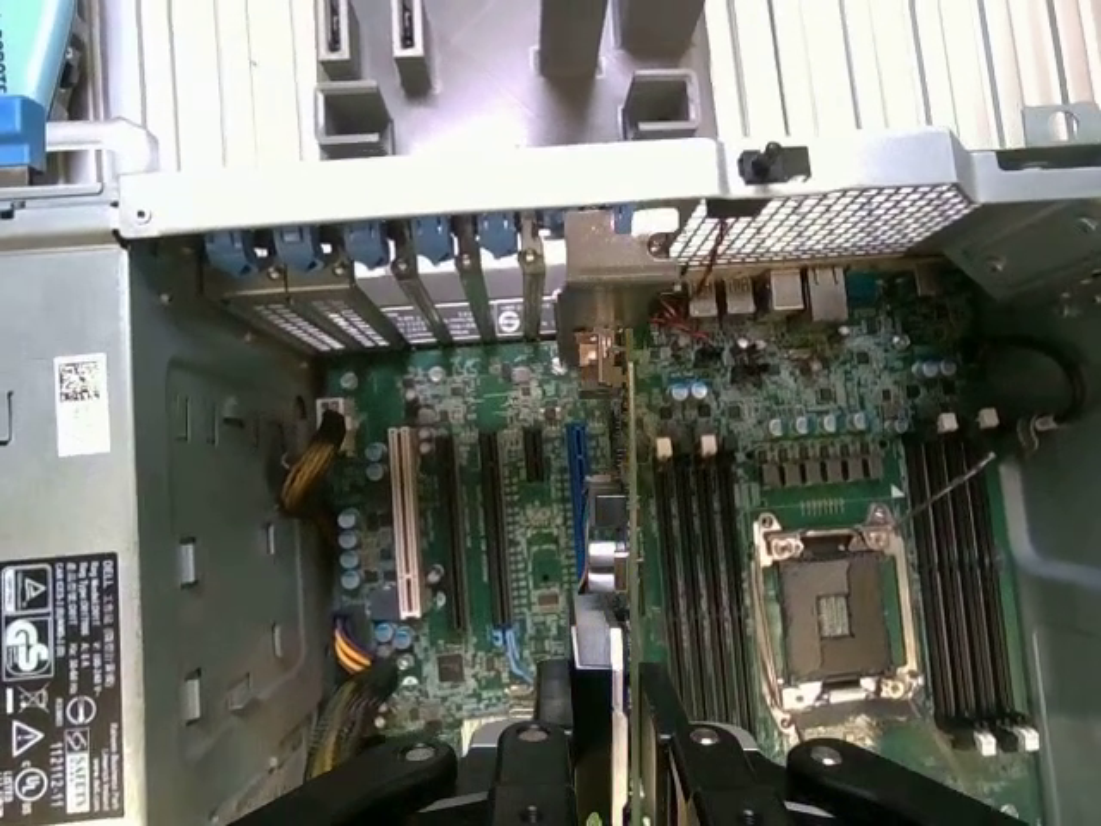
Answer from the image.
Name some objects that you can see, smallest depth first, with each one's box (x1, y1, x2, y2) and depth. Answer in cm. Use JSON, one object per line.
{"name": "blue plastic object", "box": [205, 231, 260, 275], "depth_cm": 20.2}
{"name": "blue plastic object", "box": [274, 225, 323, 272], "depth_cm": 20.4}
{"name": "blue plastic object", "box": [342, 222, 391, 268], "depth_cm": 20.5}
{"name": "blue plastic object", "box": [413, 217, 454, 265], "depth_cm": 20.6}
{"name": "blue plastic object", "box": [478, 213, 520, 258], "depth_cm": 20.6}
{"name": "blue plastic object", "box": [504, 626, 533, 685], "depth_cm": 31.1}
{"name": "green motherboard", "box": [329, 344, 607, 745], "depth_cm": 31.2}
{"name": "blue plastic object", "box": [566, 422, 590, 582], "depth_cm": 31.6}

